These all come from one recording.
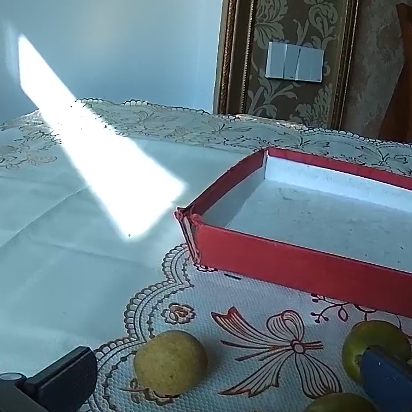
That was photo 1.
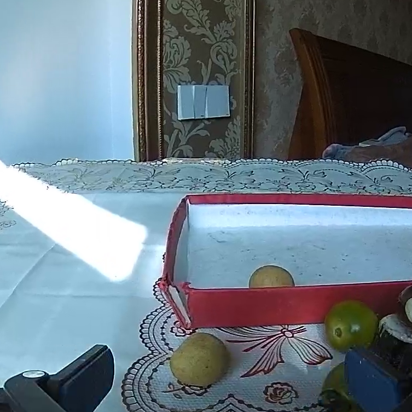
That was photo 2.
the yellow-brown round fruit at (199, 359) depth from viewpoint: 20 centimeters
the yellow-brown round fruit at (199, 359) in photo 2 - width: 3 centimeters
